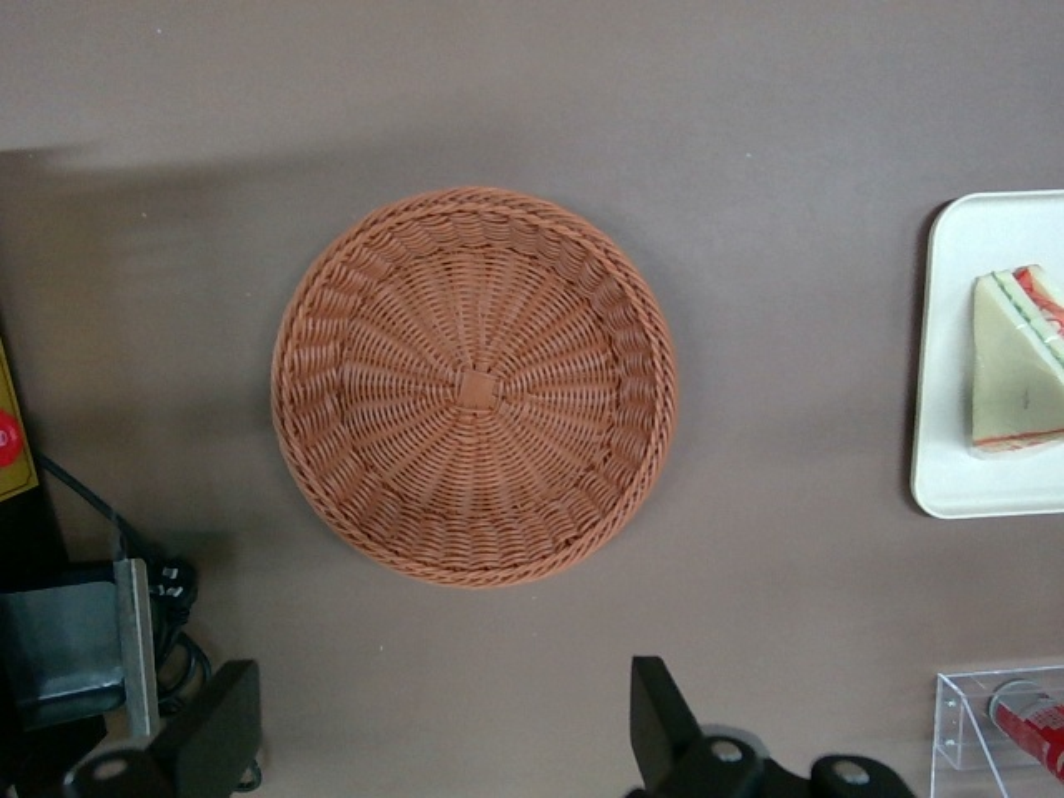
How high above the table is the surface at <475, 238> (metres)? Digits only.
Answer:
0.023
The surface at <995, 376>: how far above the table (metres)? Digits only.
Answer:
0.028
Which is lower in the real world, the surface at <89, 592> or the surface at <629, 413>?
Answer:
surface at <629, 413>
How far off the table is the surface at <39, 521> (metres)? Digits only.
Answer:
0.015
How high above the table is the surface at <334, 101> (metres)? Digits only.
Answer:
0.000
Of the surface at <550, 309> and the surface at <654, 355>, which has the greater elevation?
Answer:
surface at <654, 355>
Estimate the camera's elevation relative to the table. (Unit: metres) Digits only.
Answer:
0.512
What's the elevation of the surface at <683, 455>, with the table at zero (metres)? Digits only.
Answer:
0.000
